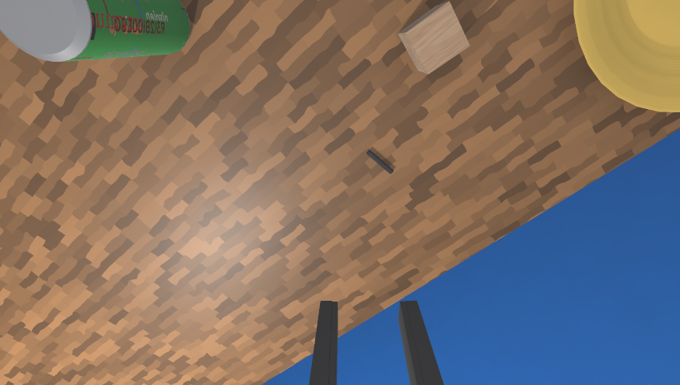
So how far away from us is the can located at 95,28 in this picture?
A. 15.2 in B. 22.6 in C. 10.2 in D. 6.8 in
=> D
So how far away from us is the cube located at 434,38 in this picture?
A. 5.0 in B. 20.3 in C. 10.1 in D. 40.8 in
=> C
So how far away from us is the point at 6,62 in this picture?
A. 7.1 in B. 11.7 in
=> B
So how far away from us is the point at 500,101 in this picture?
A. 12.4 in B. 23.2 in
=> A
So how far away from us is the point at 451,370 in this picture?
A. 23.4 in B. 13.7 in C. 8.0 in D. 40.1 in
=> A
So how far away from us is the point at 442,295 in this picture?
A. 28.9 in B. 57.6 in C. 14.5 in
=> A
